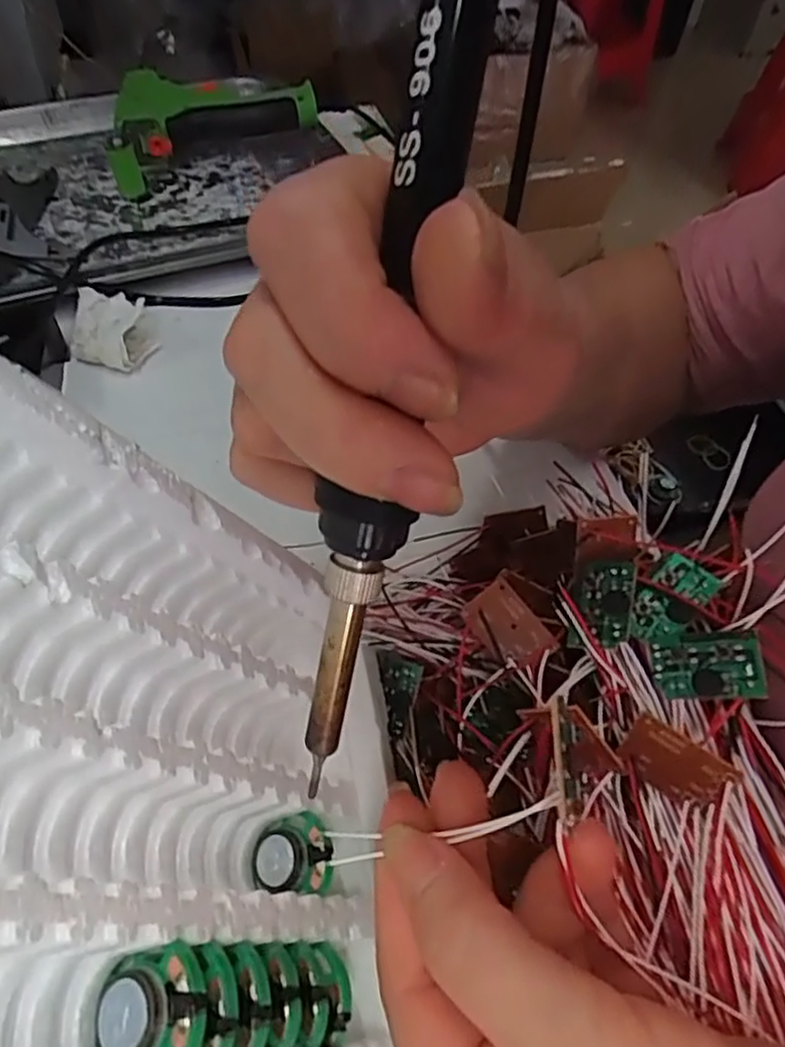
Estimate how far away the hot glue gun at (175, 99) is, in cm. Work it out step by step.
Opposite edges: (110, 168), (311, 83)
Actual span ≈ 16.4 cm
Apparent span = √((311 - 110)² + (168 - 83)²) = 218 px
Focal length ≈ 680 px
Depth = focal length × actual span / apparent span = 680 × 16.4 / 218 = 51.2 cm
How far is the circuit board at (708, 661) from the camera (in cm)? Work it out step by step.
Opposite edges: (651, 668), (764, 664)
Actual span ≈ 3.3 cm
Apparent span = √((764 - 651)² + (668 - 664)²) = 113 px
Depth = focal length × actual span / apparent span = 680 × 3.3 / 113 = 19.9 cm
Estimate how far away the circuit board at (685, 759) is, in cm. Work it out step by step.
Opposite edges: (627, 734), (721, 794)
Actual span ≈ 3.2 cm
Apparent span = √((721 - 627)² + (794 - 734)²) = 112 px
Depth = focal length × actual span / apparent span = 680 × 3.2 / 112 = 19.4 cm
